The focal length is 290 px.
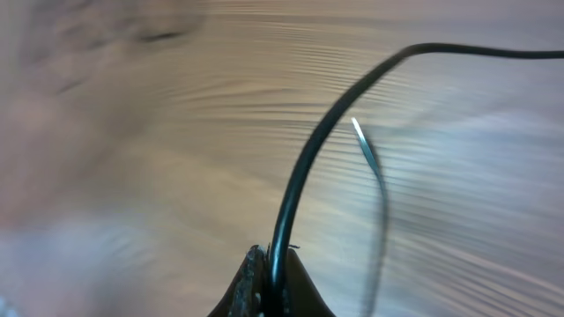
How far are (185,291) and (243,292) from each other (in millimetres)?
380

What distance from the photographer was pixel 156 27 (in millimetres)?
469

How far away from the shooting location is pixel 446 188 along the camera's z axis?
265mm

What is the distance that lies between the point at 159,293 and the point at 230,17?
1.336 ft

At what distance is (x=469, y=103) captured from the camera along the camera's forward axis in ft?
0.864

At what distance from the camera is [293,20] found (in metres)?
0.355

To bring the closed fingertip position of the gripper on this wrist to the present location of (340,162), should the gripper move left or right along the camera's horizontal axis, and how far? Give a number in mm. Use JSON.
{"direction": "right", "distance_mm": 67}

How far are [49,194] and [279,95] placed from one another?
523 millimetres

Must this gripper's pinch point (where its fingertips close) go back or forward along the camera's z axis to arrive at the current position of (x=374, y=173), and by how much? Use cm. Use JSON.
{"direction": "forward", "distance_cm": 20.0}

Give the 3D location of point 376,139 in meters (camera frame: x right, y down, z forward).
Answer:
(0.101, -0.018, 0.297)

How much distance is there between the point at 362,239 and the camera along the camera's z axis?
0.962 ft

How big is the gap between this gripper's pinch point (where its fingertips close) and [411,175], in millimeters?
226

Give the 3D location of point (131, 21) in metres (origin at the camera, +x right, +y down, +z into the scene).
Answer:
(-0.261, -0.239, 0.500)

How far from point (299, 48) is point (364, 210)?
8.07 inches

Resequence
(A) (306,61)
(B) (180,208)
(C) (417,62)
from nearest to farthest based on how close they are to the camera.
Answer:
(C) (417,62)
(A) (306,61)
(B) (180,208)

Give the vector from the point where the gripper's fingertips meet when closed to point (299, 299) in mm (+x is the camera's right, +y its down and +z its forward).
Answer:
(4, -4, -34)

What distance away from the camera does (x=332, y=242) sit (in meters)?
0.307

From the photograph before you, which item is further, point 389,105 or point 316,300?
point 389,105

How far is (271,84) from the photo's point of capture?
360 mm

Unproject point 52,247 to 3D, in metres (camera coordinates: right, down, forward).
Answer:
(-0.434, 0.174, 0.541)

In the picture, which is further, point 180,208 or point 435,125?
point 180,208

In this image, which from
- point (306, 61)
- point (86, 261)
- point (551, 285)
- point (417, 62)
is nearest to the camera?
point (551, 285)

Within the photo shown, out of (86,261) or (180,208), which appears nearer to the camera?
(180,208)

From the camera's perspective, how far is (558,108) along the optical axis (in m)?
0.235

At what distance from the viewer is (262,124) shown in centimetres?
36.0

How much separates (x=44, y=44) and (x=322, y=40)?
2.157 feet

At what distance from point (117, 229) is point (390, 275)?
41.5 cm
